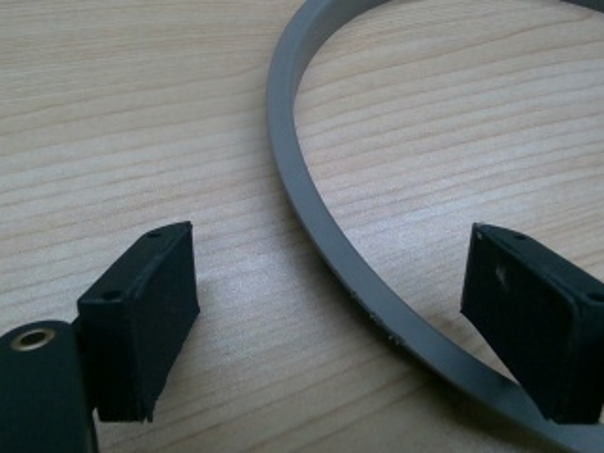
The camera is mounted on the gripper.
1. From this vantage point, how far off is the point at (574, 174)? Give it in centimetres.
13.9 centimetres.
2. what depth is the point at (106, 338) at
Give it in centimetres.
6.3 centimetres.
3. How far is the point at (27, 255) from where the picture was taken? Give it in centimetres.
10.6 centimetres.
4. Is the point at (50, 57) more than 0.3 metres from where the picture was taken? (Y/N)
N.
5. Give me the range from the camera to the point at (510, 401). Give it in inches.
3.0 inches.
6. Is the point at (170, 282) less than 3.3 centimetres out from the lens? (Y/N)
N.
